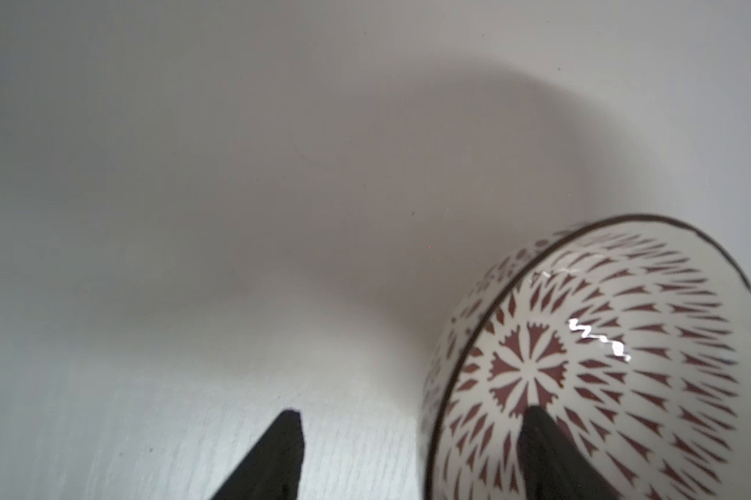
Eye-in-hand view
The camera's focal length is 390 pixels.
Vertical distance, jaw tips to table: 49 mm.
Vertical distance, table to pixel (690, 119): 0 mm.
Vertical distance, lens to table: 138 mm.
